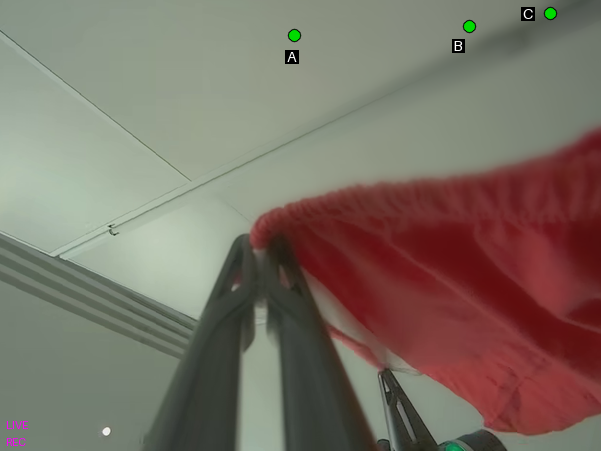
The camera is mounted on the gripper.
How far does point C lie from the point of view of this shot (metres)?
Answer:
0.630
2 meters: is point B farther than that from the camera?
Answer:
No
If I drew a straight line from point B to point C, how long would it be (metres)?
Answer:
0.126
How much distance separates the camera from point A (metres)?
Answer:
0.621
